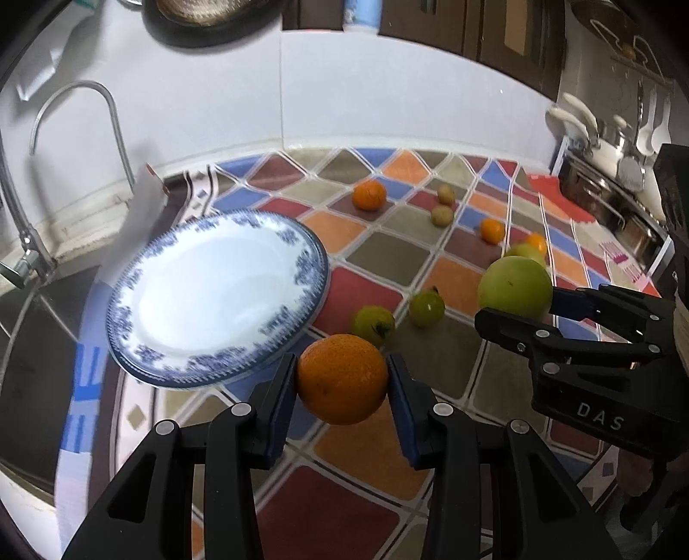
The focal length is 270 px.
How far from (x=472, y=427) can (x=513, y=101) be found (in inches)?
25.70

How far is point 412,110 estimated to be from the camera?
374 millimetres

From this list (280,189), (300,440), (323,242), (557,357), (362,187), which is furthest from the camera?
(280,189)

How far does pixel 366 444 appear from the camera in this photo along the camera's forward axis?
13.9cm

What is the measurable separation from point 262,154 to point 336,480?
0.41 meters

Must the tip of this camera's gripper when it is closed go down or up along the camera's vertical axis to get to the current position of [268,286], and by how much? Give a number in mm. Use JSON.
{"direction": "up", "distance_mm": 40}

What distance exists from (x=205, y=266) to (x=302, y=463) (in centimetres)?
19.8

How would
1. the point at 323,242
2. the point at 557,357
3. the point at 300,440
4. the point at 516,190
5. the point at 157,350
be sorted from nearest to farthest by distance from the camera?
the point at 557,357 → the point at 300,440 → the point at 157,350 → the point at 323,242 → the point at 516,190

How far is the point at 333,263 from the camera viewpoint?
9.74 inches

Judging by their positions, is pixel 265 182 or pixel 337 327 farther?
pixel 265 182

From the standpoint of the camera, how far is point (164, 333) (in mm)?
179

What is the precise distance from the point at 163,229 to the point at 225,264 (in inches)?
5.66

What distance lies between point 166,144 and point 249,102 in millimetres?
146

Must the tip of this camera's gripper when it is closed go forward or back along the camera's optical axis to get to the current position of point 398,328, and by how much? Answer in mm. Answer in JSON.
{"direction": "forward", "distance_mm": 68}

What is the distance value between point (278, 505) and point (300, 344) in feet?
0.36

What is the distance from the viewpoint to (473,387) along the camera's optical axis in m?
0.16

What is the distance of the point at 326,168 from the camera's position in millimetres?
386

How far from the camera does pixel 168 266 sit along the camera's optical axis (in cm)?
23.3

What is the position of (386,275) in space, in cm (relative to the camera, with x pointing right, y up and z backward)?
(4.1, 1.5, -23.9)

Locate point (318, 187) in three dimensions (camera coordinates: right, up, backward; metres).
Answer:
(-0.034, 0.154, -0.365)

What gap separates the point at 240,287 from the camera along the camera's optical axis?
21.8 centimetres

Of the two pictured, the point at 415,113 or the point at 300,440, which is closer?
the point at 300,440

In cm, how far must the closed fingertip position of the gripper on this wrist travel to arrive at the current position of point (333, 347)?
2.7

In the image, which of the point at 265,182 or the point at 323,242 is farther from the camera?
the point at 265,182

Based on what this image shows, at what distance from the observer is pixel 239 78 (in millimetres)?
269

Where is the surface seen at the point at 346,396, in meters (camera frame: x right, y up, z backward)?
(0.002, -0.040, -0.096)

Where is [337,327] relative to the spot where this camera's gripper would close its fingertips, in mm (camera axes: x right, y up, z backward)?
(-3, 9, -67)
